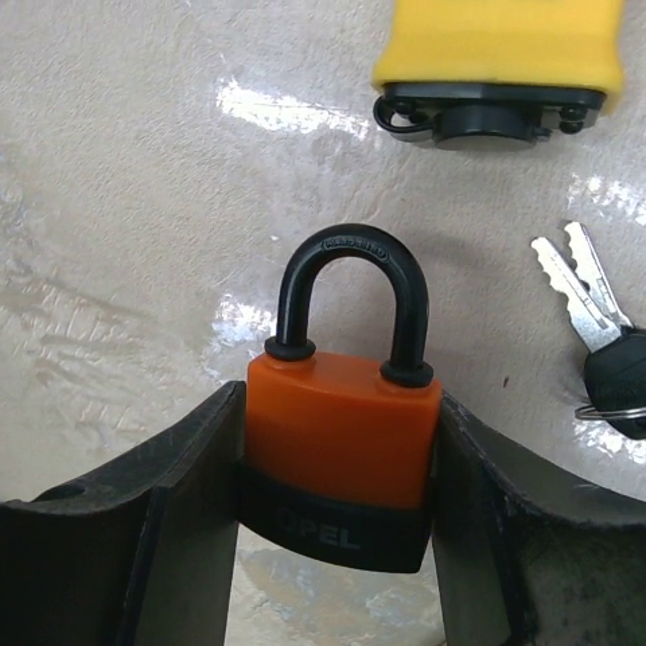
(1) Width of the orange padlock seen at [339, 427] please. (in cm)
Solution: around 4 centimeters
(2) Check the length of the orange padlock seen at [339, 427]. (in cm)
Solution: around 7 centimeters
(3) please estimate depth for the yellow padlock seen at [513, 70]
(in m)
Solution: around 0.10 meters
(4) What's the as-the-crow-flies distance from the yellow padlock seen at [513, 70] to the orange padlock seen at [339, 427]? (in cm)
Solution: around 8 centimeters
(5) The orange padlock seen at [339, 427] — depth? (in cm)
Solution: around 11 centimeters
